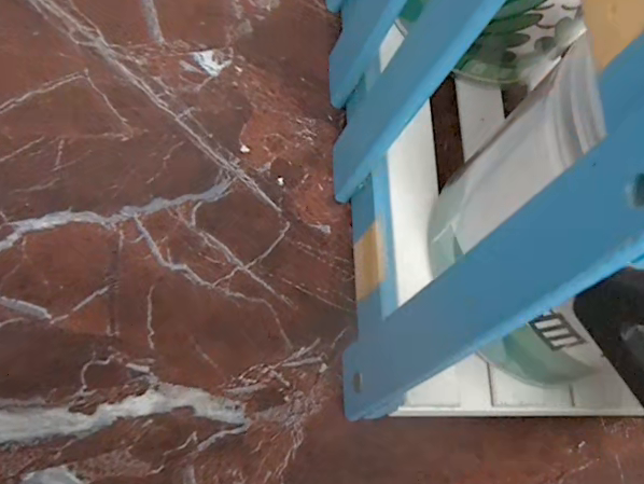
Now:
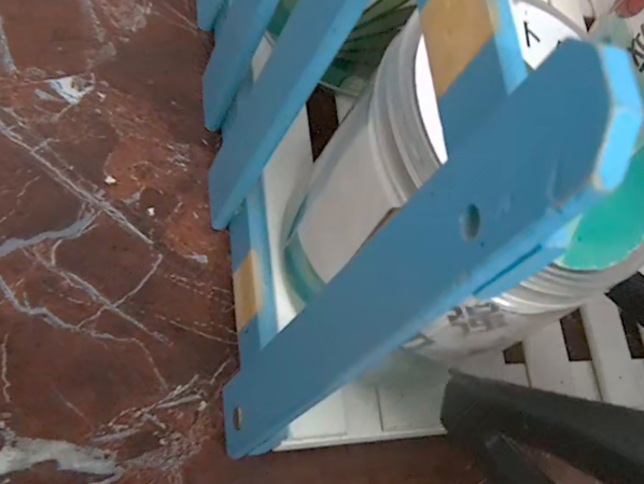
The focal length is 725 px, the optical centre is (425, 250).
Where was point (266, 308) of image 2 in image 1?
[389, 279]
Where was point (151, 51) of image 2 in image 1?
[283, 29]
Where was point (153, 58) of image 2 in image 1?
[285, 36]
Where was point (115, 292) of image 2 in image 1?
[247, 255]
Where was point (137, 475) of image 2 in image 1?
[263, 428]
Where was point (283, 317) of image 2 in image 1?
[411, 286]
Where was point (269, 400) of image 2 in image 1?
[389, 367]
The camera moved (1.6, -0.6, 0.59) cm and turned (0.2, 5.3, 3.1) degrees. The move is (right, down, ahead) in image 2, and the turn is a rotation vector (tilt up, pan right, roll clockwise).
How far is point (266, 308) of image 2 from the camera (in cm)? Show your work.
Match in image 1: (389, 279)
Lens distortion: small
Without the rotation = (389, 279) rotated by (-0.2, -5.3, -3.1) degrees = (323, 286)
Disparity in x = 323 - 266 = 57 px
Pixels from centre = 323 - 425 = -102 px
Depth = (focal length × move right - pixels from centre × move ahead) / disparity = (725 × 1.6 - (-102) × 0.59) / 57 = (1160 - (-60.18)) / 57 = 1220.18 / 57 = 21.4 cm
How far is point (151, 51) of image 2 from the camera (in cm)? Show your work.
Match in image 1: (283, 29)
Lens distortion: small, but non-square pixels can throw off triangulation
Depth by eye ≈ 25.9 cm
